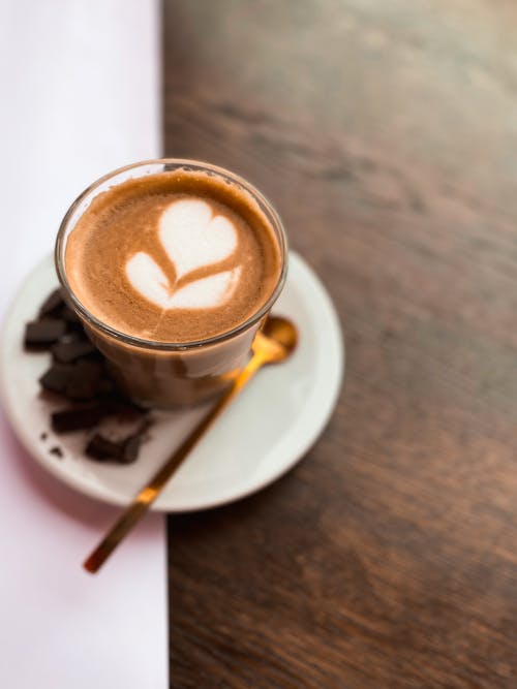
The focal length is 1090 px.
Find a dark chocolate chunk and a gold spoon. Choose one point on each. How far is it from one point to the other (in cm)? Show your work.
Dark chocolate chunk: at (77, 417), depth ≈ 42.2 cm
Gold spoon: at (264, 353), depth ≈ 44.8 cm
Offset in the image plane ≈ 7.7 cm
Depth offset = 44.8 - 42.2 = 2.6 cm
Total distance = √(offset in the image plane² + depth offset²) = √(7.7² + 2.6²) = 8.1 cm
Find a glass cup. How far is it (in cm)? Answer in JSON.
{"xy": [171, 358], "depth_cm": 38.8}
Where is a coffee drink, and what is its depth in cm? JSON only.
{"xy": [172, 276], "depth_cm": 39.7}
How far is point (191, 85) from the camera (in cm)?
51.8
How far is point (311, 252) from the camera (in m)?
0.49
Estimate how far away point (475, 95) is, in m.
0.53
